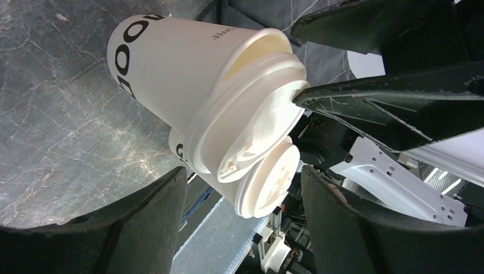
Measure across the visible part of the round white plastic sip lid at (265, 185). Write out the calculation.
Physical span ≈ 8.4 cm
Edge pixels: (236, 213), (299, 154)
Span in the image = √((299 - 236)² + (213 - 154)²) = 86 px
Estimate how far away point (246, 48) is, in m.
0.119
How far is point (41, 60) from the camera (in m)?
0.144
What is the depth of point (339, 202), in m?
0.088
